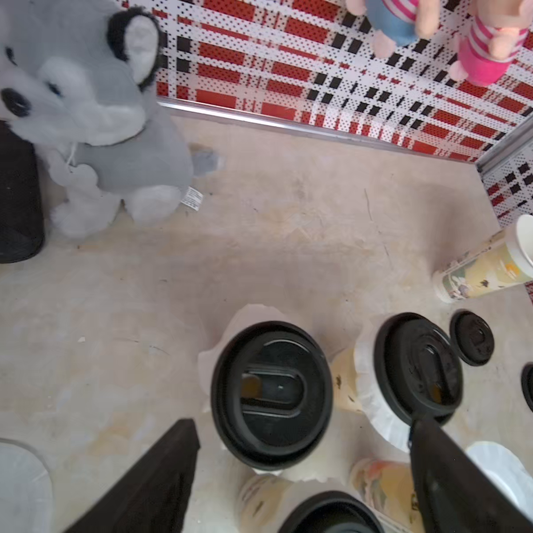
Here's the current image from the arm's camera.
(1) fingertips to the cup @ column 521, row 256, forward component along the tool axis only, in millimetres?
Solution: 295 mm
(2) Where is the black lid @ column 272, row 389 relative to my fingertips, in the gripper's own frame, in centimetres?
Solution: 1.9 cm left, 7.1 cm down, 7.9 cm forward
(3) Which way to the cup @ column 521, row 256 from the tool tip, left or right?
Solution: Right
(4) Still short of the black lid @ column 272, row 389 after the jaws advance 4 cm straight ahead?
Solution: Yes
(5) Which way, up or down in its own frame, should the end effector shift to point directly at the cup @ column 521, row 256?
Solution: Down
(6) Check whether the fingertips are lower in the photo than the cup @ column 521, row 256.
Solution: Yes
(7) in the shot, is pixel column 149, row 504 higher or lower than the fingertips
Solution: Lower
